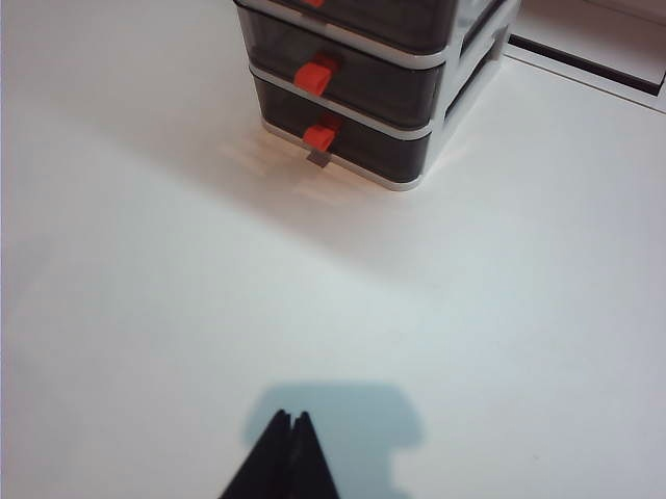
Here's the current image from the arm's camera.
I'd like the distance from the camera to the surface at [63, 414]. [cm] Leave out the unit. 24.9
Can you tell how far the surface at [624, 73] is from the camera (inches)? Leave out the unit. 15.0
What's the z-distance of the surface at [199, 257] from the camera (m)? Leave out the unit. 0.297
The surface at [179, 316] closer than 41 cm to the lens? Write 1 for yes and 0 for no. 1
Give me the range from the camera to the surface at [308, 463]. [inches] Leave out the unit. 3.3
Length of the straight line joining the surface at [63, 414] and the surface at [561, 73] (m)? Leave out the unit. 0.416
